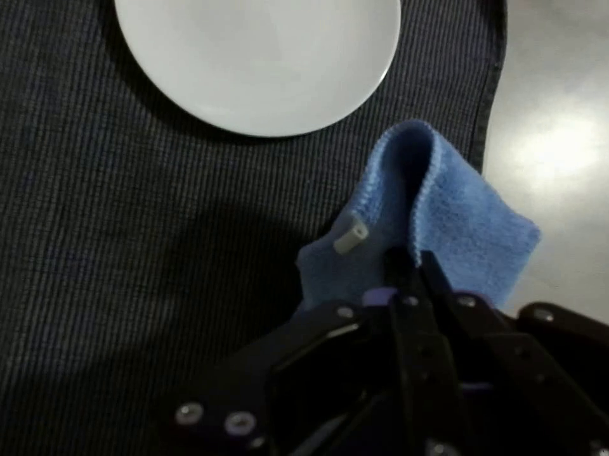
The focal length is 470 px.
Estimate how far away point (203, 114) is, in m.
0.225
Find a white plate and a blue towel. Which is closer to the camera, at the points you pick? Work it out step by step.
White plate: at (270, 65), depth ≈ 23.7 cm
Blue towel: at (425, 206), depth ≈ 15.5 cm
Comparison: 15.5 < 23.7
Closer to the camera: blue towel
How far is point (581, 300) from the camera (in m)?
0.275
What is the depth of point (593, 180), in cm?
28.2
